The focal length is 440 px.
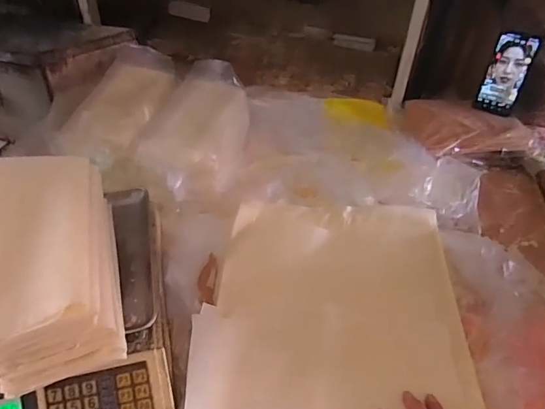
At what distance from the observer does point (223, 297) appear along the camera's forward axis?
1.946ft

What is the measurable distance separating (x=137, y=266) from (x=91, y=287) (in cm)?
11.8

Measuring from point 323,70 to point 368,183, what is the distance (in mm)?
517

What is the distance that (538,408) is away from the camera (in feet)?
1.68

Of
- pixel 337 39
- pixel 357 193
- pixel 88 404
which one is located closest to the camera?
pixel 88 404

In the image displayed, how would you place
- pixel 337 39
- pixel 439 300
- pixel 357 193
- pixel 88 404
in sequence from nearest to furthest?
pixel 88 404 → pixel 439 300 → pixel 357 193 → pixel 337 39

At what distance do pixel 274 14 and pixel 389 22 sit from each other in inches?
13.32

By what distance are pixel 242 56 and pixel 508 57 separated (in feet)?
2.15

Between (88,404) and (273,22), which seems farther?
(273,22)

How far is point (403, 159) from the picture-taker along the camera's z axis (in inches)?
31.41

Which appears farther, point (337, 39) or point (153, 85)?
point (337, 39)

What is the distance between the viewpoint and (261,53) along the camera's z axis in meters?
1.22

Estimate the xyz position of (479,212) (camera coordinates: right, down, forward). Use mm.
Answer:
(351, 13, 739)

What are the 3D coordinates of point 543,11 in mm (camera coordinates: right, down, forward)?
(542, -386, 876)

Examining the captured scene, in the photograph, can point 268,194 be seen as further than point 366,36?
No

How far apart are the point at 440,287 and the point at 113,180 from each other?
1.742 ft

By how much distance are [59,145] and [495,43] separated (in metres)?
0.85

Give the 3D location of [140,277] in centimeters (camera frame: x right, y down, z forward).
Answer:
(-15.6, 8.6, 51.6)

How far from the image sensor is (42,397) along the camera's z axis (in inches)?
17.83

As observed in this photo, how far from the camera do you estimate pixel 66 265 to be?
41.9 centimetres

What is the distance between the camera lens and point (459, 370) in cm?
52.5

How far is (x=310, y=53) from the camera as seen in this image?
48.56 inches

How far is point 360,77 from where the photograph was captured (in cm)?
113.0
